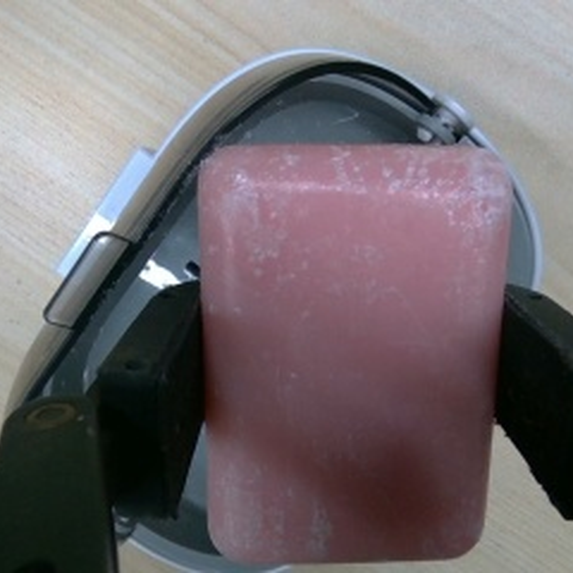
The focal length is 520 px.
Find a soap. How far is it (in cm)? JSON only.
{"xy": [354, 232], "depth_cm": 7.7}
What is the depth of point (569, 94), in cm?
14.6
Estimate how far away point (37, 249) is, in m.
0.162
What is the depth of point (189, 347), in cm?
8.2
